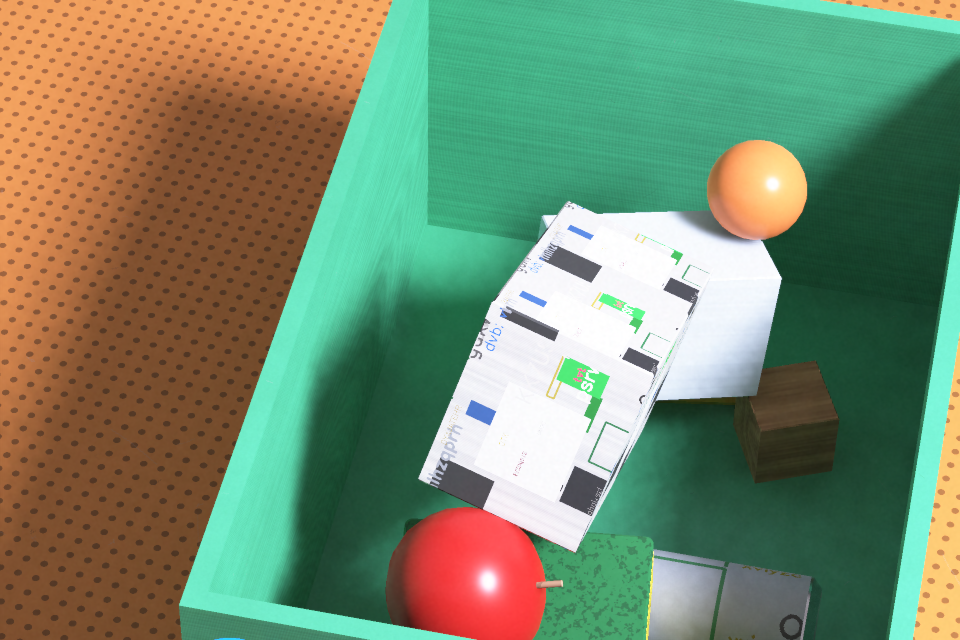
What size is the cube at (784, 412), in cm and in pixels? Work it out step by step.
Physical size ≈ 4.9 cm
Edge pixels: (777, 367), (795, 476)
Apparent size = √((795 - 777)² + (476 - 367)²) = 110 px
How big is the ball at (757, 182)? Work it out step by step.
Physical size ≈ 4.2 cm
Edge pixels: (757, 140), (757, 239)
Apparent size = 239 - 140 = 99 px
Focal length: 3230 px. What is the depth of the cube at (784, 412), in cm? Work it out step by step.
Distance from the camera = focal length × physical size / apparent size = 3230 × 4.9 / 110 = 143.9 cm
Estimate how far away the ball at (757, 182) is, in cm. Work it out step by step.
Distance from the camera = focal length × physical size / apparent size = 3230 × 4.2 / 99 = 137.0 cm
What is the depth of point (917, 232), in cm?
146.7
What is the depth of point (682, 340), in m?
1.330
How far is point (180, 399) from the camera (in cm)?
145.6
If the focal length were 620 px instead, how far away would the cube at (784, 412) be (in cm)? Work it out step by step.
Distance from the camera = focal length × physical size / apparent size = 620 × 4.9 / 110 = 27.6 cm
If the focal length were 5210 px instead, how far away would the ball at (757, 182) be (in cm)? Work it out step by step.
Distance from the camera = focal length × physical size / apparent size = 5210 × 4.2 / 99 = 221.0 cm
